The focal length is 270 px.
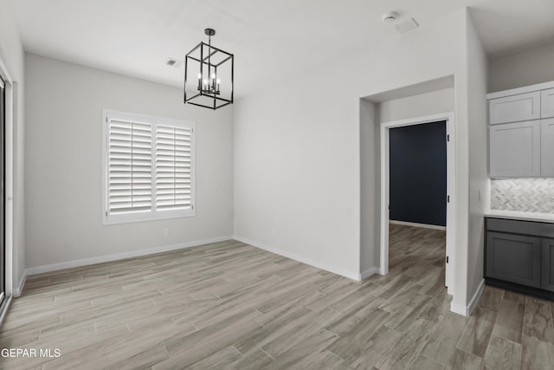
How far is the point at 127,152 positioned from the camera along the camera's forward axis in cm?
462

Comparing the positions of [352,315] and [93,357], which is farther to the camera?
[352,315]

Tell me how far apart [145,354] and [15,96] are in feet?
10.5

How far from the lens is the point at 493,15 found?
2.80 m

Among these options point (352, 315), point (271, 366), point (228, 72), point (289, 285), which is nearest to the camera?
point (271, 366)

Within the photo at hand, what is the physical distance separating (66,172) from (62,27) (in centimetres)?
198

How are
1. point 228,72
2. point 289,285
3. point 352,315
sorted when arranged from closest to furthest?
point 352,315 → point 289,285 → point 228,72

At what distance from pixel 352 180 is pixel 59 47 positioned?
4.31 m

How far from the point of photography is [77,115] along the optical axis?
4172 millimetres

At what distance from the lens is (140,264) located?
431 centimetres

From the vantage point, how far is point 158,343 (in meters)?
2.31

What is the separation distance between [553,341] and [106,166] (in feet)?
18.9

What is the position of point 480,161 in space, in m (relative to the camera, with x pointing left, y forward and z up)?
(-2.41, 3.24, 0.28)

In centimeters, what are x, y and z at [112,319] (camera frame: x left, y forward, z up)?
(162, 270, -133)

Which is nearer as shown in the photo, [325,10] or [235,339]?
[235,339]

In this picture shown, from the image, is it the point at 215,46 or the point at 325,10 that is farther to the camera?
the point at 215,46

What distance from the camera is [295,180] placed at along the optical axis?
464cm

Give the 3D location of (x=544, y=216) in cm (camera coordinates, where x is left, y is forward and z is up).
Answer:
(-320, 328, -37)

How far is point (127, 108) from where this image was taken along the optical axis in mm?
4629

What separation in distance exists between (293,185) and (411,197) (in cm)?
452

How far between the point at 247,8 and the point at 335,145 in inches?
80.7

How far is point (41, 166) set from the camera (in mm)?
3883

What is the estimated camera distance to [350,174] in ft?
12.4
